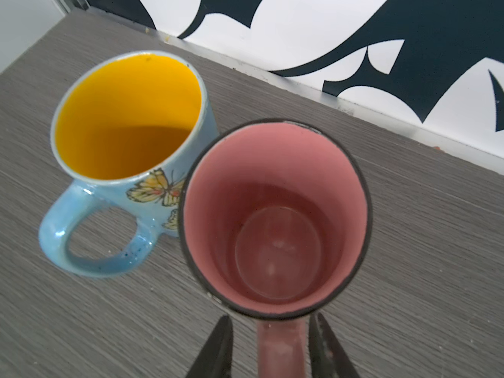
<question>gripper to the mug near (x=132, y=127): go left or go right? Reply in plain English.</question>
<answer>From the hand's current position, the mug near (x=132, y=127) is to the left.</answer>
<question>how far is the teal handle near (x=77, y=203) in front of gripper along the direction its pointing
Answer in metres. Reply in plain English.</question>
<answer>The fingertips would draw even with the teal handle near (x=77, y=203) after a forward move of 0.054 m.</answer>
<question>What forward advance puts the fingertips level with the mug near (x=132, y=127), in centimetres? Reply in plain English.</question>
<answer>For the fingertips to be even with the mug near (x=132, y=127), the arm must advance 11.6 cm.</answer>
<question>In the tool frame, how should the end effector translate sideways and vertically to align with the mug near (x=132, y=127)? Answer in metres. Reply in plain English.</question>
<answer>The alignment correction needed for the mug near (x=132, y=127) in the tool frame is 0.096 m to the left and 0.037 m up.</answer>
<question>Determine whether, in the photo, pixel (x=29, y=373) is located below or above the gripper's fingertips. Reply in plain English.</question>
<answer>In the photo, pixel (x=29, y=373) is below the gripper's fingertips.</answer>
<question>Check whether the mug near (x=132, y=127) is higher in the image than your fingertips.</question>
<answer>Yes.</answer>
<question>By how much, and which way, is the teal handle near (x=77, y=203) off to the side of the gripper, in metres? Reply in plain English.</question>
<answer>Measured sideways from the fingers, the position of the teal handle near (x=77, y=203) is 0.100 m to the left.</answer>
